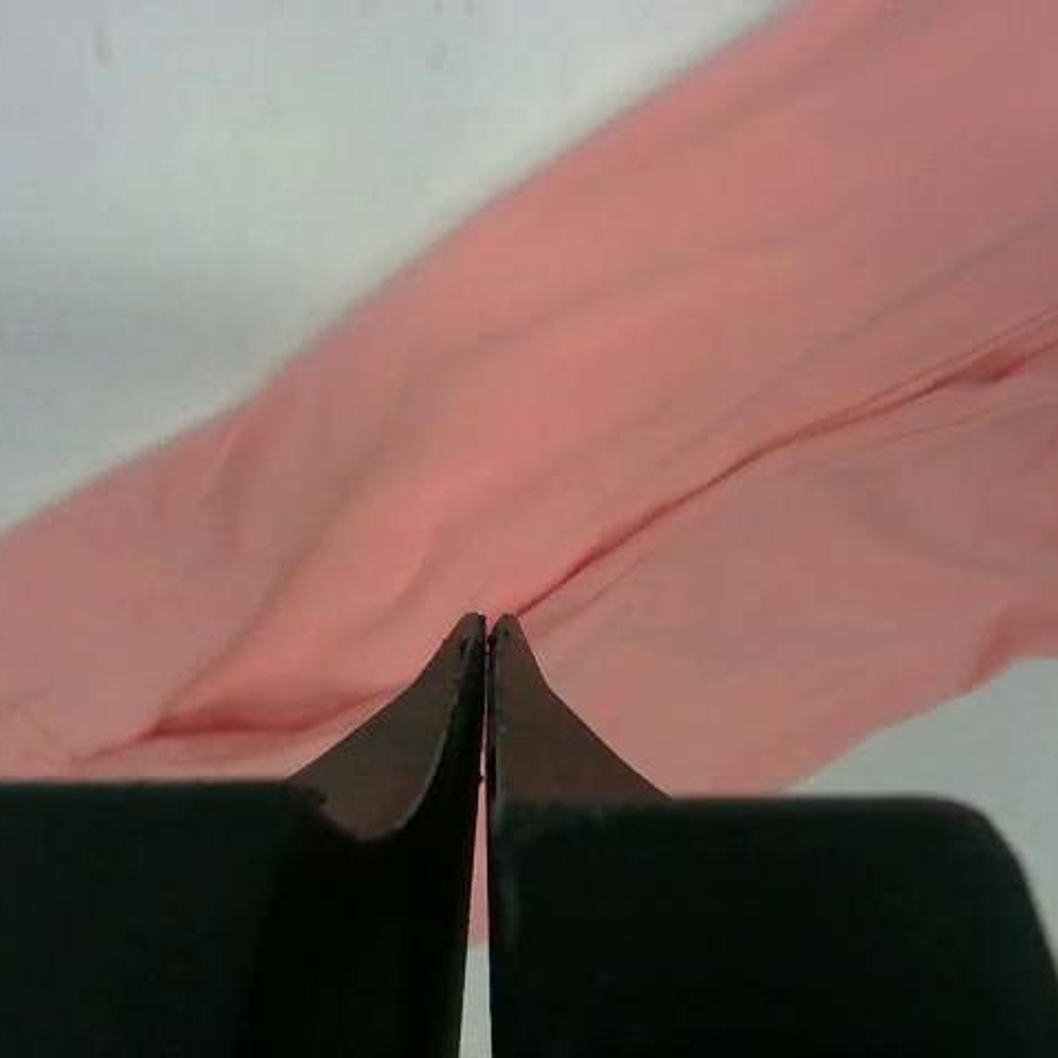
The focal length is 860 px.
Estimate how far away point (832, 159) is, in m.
0.226
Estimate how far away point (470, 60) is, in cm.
21.6
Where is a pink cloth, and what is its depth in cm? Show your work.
Pixel: (805, 402)
Endpoints: (476, 217), (826, 759)
Apparent span = √((826 - 476)² + (759 - 217)²) = 645 px
True span ≈ 20.1 cm
Distance from the camera = focal length × true span / apparent span = 860 × 20.1 / 645 = 26.8 cm
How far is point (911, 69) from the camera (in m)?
0.221
